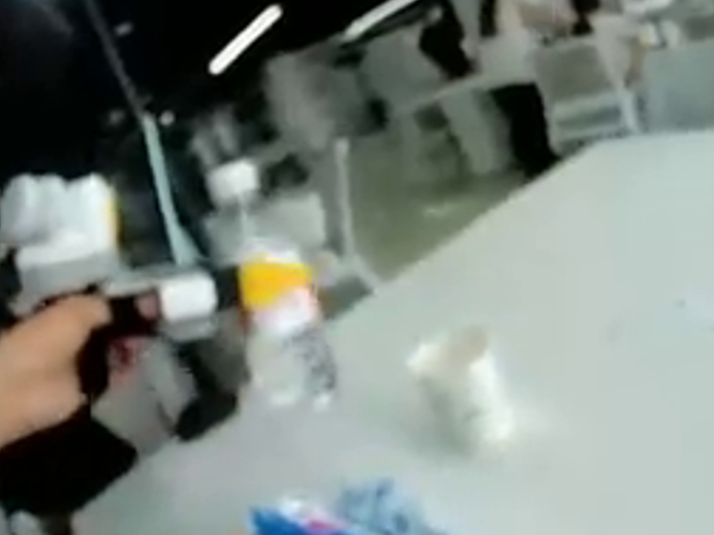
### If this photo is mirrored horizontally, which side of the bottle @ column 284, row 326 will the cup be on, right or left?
Left

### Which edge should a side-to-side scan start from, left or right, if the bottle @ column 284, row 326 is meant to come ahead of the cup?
Left

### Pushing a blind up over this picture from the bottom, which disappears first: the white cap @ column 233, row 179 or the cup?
The cup

